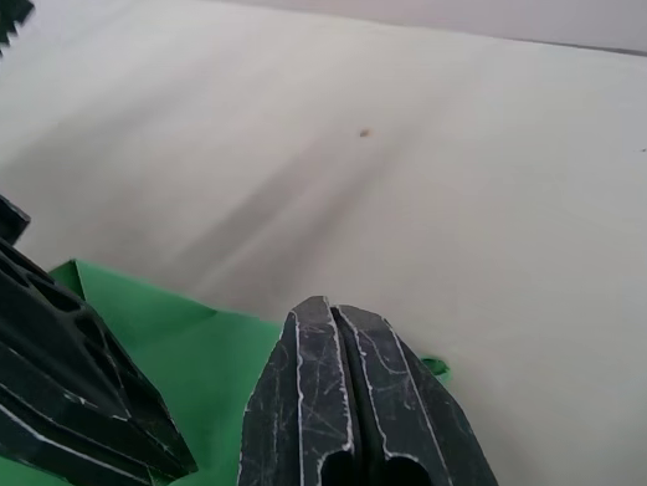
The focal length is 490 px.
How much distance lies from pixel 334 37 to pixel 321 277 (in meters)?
0.141

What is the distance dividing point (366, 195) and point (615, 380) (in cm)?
8.4

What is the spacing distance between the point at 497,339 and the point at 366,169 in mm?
74

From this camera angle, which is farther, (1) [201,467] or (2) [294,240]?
(2) [294,240]

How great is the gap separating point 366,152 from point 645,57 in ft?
0.326

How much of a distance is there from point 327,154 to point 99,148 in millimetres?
113

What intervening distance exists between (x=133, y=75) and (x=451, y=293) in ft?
0.715

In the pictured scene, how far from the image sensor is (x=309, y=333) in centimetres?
7.8

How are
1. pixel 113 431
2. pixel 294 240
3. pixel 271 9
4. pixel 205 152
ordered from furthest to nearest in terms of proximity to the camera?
pixel 271 9 > pixel 205 152 > pixel 294 240 > pixel 113 431

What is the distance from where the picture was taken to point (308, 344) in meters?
0.074

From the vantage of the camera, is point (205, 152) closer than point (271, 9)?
Yes

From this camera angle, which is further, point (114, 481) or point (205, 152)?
point (205, 152)

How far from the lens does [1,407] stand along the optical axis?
0.276 ft

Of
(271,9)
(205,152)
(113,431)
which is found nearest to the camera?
(113,431)

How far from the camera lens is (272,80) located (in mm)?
219

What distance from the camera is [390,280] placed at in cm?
13.3

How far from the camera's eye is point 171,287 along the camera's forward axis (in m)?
0.151

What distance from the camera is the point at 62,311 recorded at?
10.1cm

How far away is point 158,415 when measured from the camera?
0.319 ft

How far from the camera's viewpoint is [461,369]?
11.1cm

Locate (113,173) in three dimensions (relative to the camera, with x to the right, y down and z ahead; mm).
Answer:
(-89, -29, 201)

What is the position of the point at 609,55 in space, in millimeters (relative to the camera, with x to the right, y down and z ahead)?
(100, -66, 176)

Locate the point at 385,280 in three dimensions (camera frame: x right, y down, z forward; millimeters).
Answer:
(17, 10, 133)
